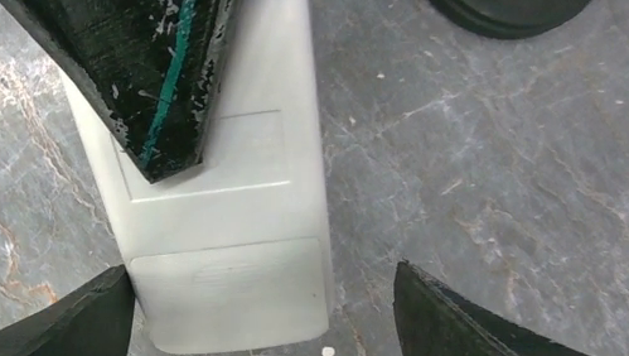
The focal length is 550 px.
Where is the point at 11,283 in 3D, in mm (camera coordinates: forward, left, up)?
(223, 131, -45)

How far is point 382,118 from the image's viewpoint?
10.61 inches

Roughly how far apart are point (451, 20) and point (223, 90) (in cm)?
19.6

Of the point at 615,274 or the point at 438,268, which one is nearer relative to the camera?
the point at 438,268

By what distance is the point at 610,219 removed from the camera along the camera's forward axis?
303 millimetres

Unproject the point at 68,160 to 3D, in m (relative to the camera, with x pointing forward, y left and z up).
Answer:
(0.231, 0.108, 0.008)

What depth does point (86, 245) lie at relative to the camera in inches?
9.12

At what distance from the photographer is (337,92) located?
0.263 m

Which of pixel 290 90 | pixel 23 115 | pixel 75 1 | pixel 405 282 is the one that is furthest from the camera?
pixel 23 115

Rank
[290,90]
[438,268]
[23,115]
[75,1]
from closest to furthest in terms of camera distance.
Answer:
[75,1] → [290,90] → [23,115] → [438,268]

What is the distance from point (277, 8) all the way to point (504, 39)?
0.207 metres

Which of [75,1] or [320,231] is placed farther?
[320,231]

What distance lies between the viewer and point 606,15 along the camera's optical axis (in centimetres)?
30.3

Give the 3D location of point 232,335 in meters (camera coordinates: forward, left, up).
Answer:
(0.145, 0.023, -0.043)

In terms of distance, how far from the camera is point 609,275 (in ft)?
0.992

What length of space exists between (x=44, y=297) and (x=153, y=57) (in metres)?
0.170

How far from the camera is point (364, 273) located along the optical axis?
266mm

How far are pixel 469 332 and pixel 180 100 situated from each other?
0.225 feet

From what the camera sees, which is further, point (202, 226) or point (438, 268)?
point (438, 268)

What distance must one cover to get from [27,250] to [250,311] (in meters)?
0.136

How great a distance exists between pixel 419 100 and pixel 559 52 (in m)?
0.082

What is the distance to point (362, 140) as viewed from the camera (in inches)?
10.49

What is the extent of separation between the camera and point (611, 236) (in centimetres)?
30.3
